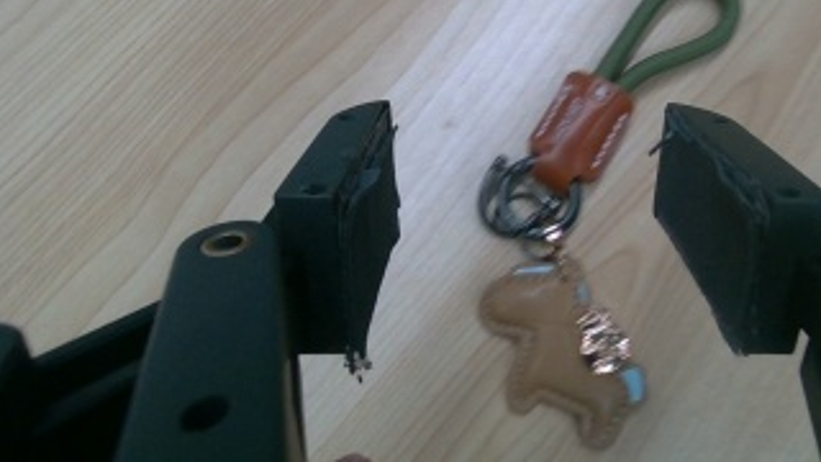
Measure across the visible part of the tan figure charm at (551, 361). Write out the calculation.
True size ≈ 3.7 cm
Edge pixels: (509, 381), (619, 330)
Size in pixels = √((619 - 509)² + (381 - 330)²) = 121 px
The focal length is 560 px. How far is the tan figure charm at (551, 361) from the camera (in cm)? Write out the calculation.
Distance from the camera = focal length · true size / size in pixels = 560 · 3.7 / 121 = 17.1 cm
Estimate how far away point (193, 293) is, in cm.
6.6
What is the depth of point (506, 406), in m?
0.172
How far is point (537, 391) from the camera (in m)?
0.170
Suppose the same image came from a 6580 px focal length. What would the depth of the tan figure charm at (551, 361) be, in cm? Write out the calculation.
Distance from the camera = focal length · true size / size in pixels = 6580 · 3.7 / 121 = 201.2 cm
